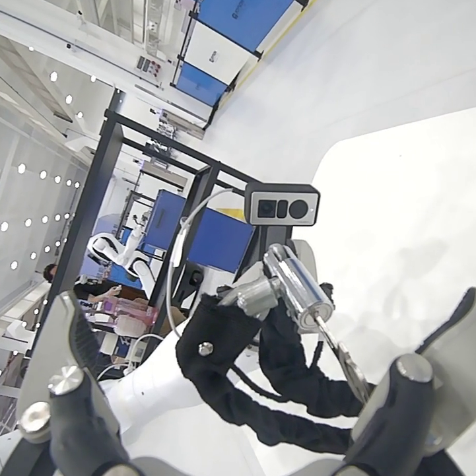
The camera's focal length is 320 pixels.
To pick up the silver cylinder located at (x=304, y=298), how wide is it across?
0.018 m
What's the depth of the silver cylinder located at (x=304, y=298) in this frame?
0.148 m
